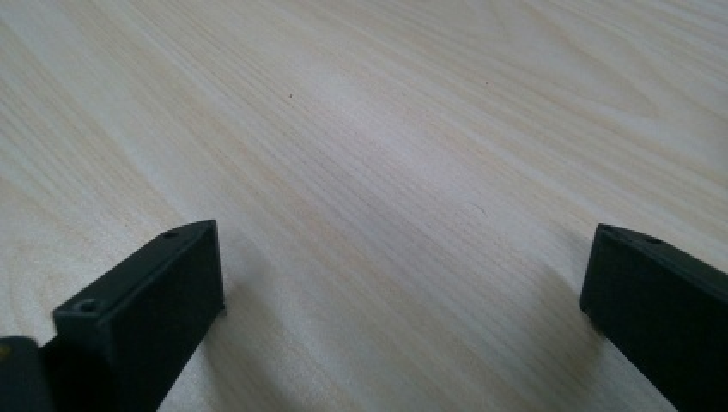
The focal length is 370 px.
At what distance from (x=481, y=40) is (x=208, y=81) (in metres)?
0.10

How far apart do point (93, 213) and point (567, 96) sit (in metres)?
0.15

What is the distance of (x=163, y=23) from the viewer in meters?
0.15

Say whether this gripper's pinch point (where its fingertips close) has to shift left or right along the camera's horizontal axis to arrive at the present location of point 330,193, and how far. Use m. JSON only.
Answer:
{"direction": "left", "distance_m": 0.019}

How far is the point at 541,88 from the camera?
0.13 m

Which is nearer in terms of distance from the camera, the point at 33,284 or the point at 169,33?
the point at 33,284

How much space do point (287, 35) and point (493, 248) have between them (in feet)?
0.36

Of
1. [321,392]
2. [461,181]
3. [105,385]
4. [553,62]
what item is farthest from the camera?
[553,62]

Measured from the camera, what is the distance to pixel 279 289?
98 millimetres

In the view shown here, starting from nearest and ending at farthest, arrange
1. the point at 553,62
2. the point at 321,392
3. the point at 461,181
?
1. the point at 321,392
2. the point at 461,181
3. the point at 553,62

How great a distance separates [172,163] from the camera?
4.55 inches

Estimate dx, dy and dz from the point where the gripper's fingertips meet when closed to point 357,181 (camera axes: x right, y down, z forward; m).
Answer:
(-0.011, -0.014, 0.000)

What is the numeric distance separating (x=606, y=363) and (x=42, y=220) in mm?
156

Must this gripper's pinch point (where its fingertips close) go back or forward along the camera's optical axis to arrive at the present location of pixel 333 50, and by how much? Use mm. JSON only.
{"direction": "forward", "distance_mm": 27}

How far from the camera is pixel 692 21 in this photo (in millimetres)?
147

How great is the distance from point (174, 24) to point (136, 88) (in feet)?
0.11

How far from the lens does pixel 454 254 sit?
0.10m

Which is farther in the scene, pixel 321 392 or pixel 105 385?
pixel 321 392

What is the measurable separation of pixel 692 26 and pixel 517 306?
0.459 ft

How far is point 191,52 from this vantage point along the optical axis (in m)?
0.14

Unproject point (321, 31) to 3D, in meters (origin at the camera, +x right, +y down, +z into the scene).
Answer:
(-0.016, -0.067, 0.144)

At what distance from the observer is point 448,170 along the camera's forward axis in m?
0.11

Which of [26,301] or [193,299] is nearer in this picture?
[193,299]

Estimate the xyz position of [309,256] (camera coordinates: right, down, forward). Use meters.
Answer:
(-0.015, 0.014, 0.102)

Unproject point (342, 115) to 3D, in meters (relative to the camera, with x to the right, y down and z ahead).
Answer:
(-0.007, -0.030, 0.124)

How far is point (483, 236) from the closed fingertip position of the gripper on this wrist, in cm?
2.6

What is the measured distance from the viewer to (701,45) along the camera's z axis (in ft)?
0.46
